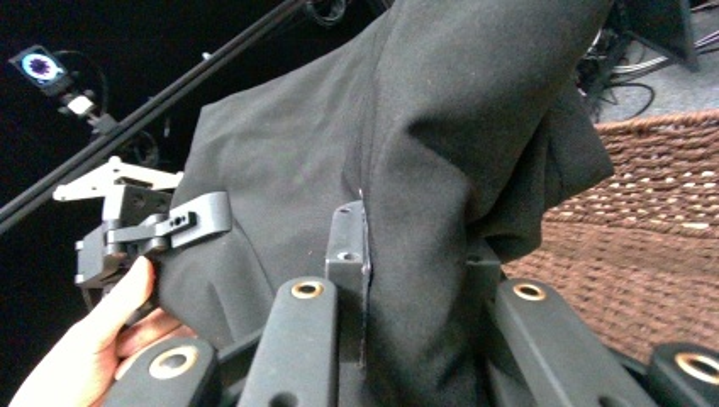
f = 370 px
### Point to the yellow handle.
I can't answer that: there isn't a yellow handle in the photo.

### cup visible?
No

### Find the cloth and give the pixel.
(441, 119)

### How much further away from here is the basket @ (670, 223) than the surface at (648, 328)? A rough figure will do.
Roughly 4 cm.

